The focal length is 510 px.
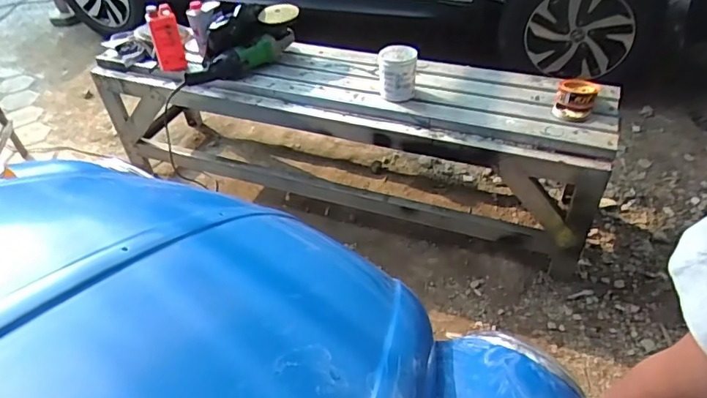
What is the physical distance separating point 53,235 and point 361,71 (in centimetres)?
110.6

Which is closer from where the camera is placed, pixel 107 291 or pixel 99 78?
pixel 107 291

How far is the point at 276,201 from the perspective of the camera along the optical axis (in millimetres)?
2004

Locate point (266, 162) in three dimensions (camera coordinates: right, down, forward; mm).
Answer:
(-358, -151, 2093)

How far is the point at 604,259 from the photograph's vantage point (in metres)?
1.648

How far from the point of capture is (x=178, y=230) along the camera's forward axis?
0.756 m

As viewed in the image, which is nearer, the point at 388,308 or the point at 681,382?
the point at 681,382

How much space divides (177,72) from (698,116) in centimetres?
193.8

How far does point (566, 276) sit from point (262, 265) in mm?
1191

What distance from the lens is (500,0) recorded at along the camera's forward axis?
205.1cm

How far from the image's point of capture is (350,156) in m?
2.131

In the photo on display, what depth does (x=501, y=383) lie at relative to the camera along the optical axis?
0.712 m

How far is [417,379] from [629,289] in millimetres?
1194

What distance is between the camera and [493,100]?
1471 millimetres

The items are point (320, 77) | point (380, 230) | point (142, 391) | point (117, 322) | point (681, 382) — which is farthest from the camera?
point (380, 230)

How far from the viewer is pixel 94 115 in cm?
246.0

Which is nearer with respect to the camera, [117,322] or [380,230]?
[117,322]

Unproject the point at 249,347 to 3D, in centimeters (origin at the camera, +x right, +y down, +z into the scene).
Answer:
(-11.8, 17.0, 58.2)

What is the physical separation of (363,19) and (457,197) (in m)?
0.892

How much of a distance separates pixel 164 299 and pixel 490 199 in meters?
1.477

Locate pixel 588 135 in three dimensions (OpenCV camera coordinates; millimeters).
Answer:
(603, -163, 1313)

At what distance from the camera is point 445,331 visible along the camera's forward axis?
153.7 cm

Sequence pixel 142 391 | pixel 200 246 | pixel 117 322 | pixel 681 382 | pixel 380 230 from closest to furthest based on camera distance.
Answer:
pixel 681 382 < pixel 142 391 < pixel 117 322 < pixel 200 246 < pixel 380 230
